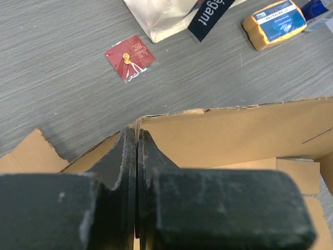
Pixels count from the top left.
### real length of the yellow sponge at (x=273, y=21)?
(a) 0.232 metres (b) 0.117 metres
(b)

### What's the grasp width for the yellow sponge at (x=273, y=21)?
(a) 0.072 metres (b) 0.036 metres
(a)

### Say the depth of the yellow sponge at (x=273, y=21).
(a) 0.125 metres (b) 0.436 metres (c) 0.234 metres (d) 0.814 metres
(b)

